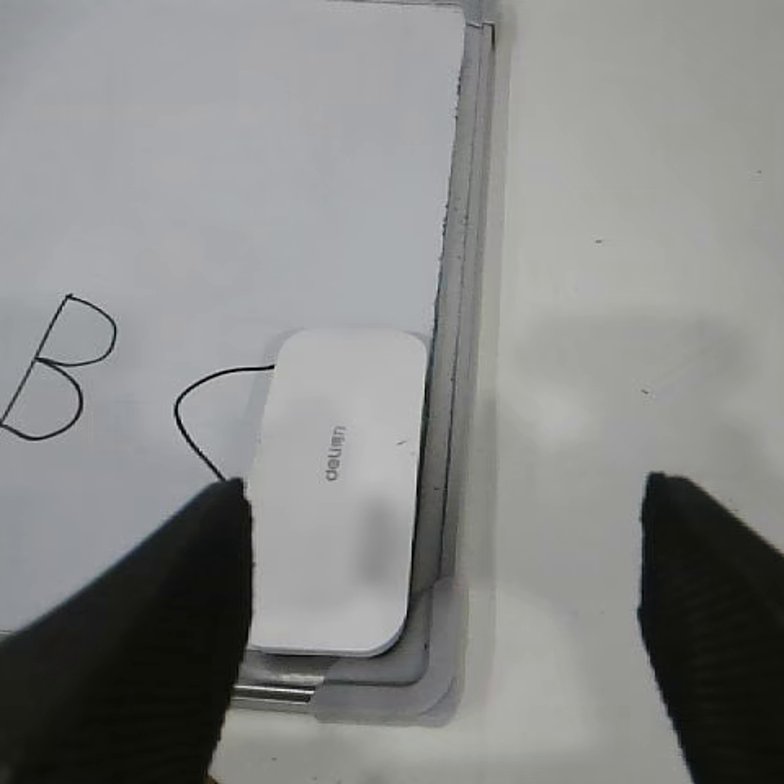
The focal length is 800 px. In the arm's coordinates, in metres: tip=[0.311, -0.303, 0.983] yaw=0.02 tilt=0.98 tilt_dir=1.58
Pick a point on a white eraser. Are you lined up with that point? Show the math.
White eraser: pixel (340, 487)
Going straight down, the gripper lands at: (425, 716)
Gap right in the picture ~ -0.031 m
Gap up in the picture ~ 0.073 m
Picture right, in the arm's axes = (cos(yaw), sin(yaw)) = (cos(0.02), sin(0.02)) = (1.000, 0.020)
Picture up, in the arm's axes = (-sin(yaw), cos(yaw)) = (-0.020, 1.000)
Move = gap right * picture right + gap up * picture up = -0.031 * (1.000, 0.020) + 0.073 * (-0.020, 1.000) = (-0.032, 0.072) m
Target = tip + move = (0.311, -0.303) + (-0.032, 0.072) = (0.279, -0.231) m
Distance to move = sqrt((-0.032)**2 + 0.072**2) = 0.079 m
Lined up (within 0.02 m)? 0.079 >= 0.02, so no
